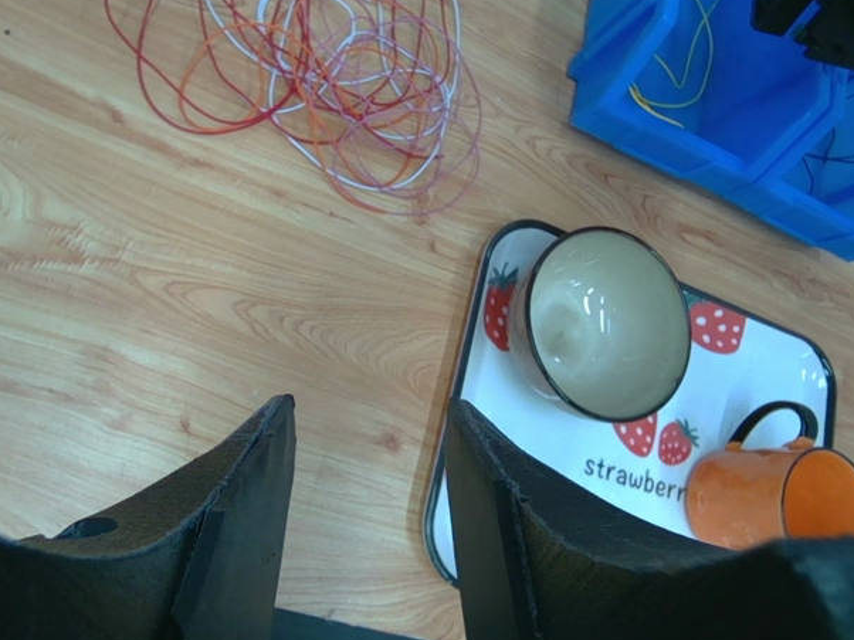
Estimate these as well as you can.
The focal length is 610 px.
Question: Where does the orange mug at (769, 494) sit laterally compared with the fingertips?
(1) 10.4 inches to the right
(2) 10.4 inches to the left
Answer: 1

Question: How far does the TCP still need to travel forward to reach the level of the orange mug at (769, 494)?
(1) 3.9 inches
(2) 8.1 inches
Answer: 1

